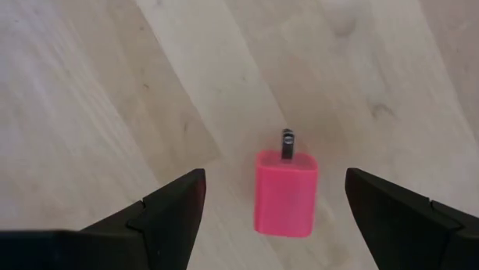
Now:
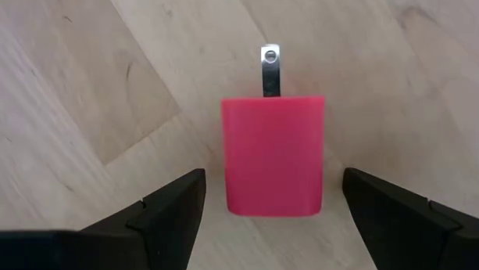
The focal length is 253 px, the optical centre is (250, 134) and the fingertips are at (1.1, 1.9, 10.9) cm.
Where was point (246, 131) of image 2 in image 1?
[272, 187]
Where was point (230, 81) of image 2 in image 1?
[258, 139]
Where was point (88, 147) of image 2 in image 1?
[151, 173]
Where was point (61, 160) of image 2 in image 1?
[131, 181]
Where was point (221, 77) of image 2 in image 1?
[253, 137]
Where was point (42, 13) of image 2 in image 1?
[129, 80]
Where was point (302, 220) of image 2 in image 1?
[299, 238]
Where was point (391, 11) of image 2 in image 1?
[368, 105]
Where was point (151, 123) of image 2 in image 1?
[199, 160]
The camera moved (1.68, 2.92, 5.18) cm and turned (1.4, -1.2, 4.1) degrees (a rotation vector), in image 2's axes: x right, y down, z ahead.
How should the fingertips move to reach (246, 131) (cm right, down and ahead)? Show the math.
In image 1: (272, 187)
Lens distortion: small
Without the rotation = (272, 187) rotated by (-1.4, 1.2, -4.1) degrees = (281, 192)
Disparity in y = 192 - 131 = 61 px
Pixels from centre = 192 - 134 = 58 px
Depth = (focal length * move down - pixels from centre * move ahead) / disparity = (253 * 2.92 - 58 * 5.18) / 61 = (738.76 - 300.44) / 61 = 438.32 / 61 = 7.2 cm
Right of the camera = (x - centre x) * depth / focal length = (246 - 250) * 7.2 / 253 = -0.1 cm
Down from the camera = (y - centre y) * depth / focal length = (131 - 134) * 7.2 / 253 = -0.1 cm
Offset = (right, down, depth) - fingertips = (-0.1, -0.1, 7.2) - (1.1, 1.9, 10.9) = (-1.2, -2.0, -3.7) cm
Is that point where the fingertips would close? no
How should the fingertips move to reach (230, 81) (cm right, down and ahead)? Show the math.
In image 1: (258, 139)
Lens distortion: small
Without the rotation = (258, 139) rotated by (-1.4, 1.2, -4.1) degrees = (264, 144)
Disparity in y = 144 - 81 = 63 px
Pixels from centre = 144 - 134 = 10 px
Depth = (focal length * move down - pixels from centre * move ahead) / disparity = (253 * 2.92 - 10 * 5.18) / 63 = (738.76 - 51.8) / 63 = 686.96 / 63 = 10.9 cm
Right of the camera = (x - centre x) * depth / focal length = (230 - 250) * 10.9 / 253 = -0.9 cm
Down from the camera = (y - centre y) * depth / focal length = (81 - 134) * 10.9 / 253 = -2.3 cm
Offset = (right, down, depth) - fingertips = (-0.9, -2.3, 10.9) - (1.1, 1.9, 10.9) = (-2.0, -4.2, 0.0) cm
Is that point where the fingertips would close? no
